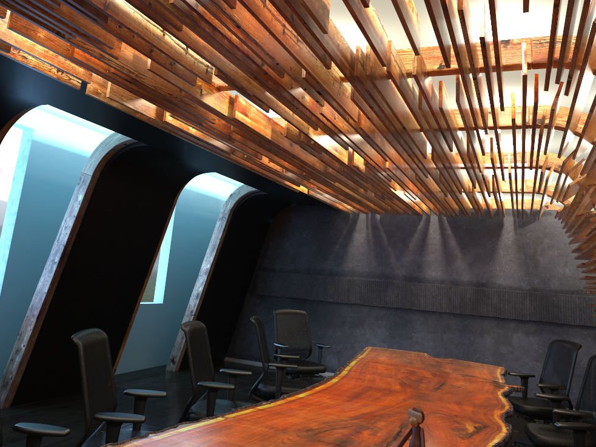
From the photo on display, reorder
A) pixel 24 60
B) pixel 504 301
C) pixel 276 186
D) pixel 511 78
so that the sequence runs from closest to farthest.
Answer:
pixel 24 60 → pixel 511 78 → pixel 276 186 → pixel 504 301

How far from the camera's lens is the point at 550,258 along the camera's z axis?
884 centimetres

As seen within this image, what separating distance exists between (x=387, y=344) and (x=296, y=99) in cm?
681

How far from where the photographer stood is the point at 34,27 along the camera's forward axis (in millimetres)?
3018

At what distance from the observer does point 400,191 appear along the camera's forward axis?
7.78 meters

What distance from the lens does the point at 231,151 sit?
568 cm

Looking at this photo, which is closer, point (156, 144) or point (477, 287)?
point (156, 144)

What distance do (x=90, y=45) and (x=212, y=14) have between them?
1053 millimetres

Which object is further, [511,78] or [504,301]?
[504,301]

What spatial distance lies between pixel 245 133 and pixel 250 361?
22.0 ft

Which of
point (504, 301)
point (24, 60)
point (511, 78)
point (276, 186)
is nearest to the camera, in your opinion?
point (24, 60)

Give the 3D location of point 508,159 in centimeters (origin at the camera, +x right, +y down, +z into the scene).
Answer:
(226, -69, 568)

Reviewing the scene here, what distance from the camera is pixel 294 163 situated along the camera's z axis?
606cm

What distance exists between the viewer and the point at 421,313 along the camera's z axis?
31.2 ft

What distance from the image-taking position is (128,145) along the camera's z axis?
6.26 meters

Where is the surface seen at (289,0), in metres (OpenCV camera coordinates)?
(-0.04, -1.03, 2.37)

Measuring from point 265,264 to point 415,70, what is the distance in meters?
7.92

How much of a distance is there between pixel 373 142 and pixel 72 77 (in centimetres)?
256

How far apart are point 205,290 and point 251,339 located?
1815 mm

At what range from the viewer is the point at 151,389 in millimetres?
7867

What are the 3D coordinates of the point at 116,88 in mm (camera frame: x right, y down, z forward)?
(-1431, -1055, 4083)

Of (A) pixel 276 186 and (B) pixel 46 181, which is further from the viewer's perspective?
(A) pixel 276 186

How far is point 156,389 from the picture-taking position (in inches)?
311
